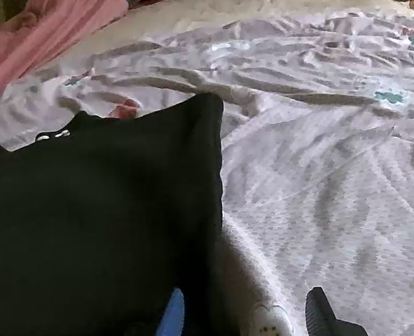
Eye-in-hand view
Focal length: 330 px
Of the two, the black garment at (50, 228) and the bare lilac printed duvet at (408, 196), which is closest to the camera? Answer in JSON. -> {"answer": "bare lilac printed duvet"}
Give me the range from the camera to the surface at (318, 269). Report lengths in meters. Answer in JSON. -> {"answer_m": 0.154}
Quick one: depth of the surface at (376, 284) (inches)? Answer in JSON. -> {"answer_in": 5.3}
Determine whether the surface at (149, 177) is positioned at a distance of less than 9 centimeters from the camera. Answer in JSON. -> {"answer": false}
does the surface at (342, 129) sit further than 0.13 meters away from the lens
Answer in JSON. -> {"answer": true}
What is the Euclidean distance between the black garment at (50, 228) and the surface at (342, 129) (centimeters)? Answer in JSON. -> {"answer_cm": 23.3}
